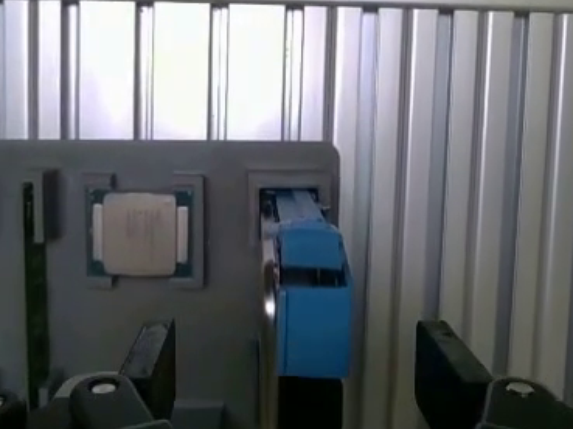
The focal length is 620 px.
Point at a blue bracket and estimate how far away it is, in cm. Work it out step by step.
Position in the image: (316, 275)
Edges: (279, 286), (351, 281)
Size in pixels = sqrt((351 - 279)**2 + (286 - 281)**2) = 72 px
Real size ~ 2.1 cm
Distance = focal length * real size / size in pixels = 620 * 2.1 / 72 = 18.1 cm
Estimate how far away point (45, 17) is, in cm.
32.2
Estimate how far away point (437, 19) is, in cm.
32.1
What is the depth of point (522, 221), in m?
0.330
